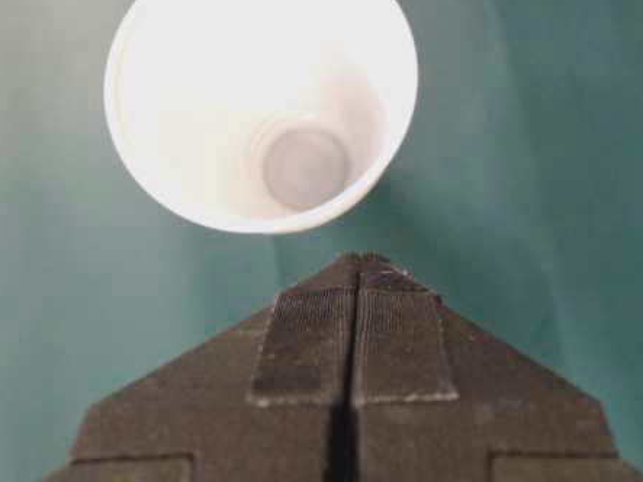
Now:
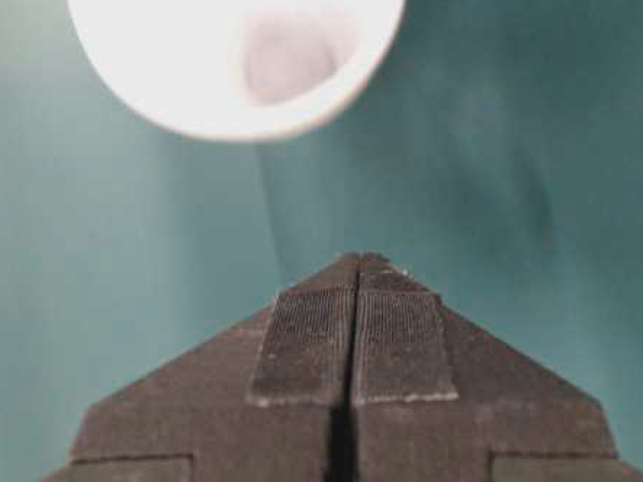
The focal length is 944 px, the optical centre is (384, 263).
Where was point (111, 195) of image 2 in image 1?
[139, 313]
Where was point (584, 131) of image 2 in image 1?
[585, 256]
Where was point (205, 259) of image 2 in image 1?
hidden
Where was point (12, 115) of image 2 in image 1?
[50, 237]
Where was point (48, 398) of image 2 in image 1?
out of view
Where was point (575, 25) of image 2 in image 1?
[575, 158]
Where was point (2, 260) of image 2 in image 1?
[34, 374]
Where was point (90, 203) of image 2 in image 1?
[120, 321]
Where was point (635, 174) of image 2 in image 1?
[633, 297]
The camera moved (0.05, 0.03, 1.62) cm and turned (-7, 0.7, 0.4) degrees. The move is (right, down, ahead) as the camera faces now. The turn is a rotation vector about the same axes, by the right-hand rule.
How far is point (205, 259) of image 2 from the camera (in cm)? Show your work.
Match in image 1: hidden, so can't triangulate
Depth ~ 27.8 cm
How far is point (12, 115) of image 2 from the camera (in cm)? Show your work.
Match in image 1: (50, 237)
Lens distortion: small
Without the rotation = (50, 237) rotated by (7, -0.7, -0.4) degrees = (33, 123)
Shift in x = 33 - 12 = 21 px
Pixels from centre = 33 - 384 = -351 px
Depth = (focal length * move right - pixels from centre * move ahead) / shift = (944 * 0.05 - (-351) * 1.62) / 21 = (47.2 - (-568.62)) / 21 = 615.82 / 21 = 29.3 cm
